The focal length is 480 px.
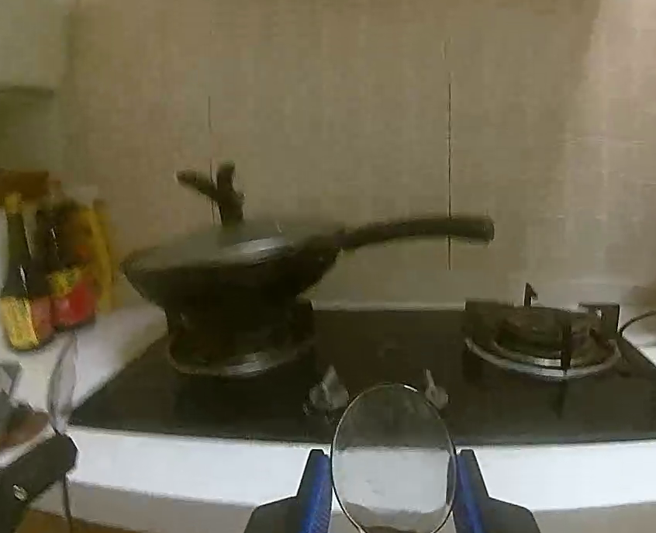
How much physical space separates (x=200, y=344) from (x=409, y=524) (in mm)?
559

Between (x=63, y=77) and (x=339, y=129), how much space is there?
0.645 m

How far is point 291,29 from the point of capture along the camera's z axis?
0.827m

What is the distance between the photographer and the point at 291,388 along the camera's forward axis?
0.524m

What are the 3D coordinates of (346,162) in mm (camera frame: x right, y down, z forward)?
(31, -190, 857)

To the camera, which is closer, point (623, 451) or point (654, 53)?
point (623, 451)

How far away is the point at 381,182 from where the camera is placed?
33.59 inches

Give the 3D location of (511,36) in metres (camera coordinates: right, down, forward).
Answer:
(0.314, -0.439, 0.762)

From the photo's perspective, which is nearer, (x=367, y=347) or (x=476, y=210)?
(x=367, y=347)

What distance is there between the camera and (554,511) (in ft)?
0.952

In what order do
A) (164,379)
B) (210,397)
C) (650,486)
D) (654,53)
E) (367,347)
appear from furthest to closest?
1. (654,53)
2. (367,347)
3. (164,379)
4. (210,397)
5. (650,486)

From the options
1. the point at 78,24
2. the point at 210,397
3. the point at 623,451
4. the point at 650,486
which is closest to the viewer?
the point at 650,486

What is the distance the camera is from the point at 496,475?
13.41 inches

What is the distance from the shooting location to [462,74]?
0.792 meters

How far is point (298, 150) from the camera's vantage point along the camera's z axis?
2.847ft

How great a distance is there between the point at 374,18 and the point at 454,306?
0.553 metres

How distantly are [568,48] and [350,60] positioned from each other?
40.3 centimetres

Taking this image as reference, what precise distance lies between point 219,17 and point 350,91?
12.37 inches

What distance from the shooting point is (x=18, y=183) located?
32.54 inches

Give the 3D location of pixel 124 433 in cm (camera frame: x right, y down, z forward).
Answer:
(-21.7, 16.2, 44.3)

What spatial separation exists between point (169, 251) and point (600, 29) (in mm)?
836

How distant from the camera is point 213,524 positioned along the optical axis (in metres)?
0.340

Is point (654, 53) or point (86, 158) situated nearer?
point (654, 53)
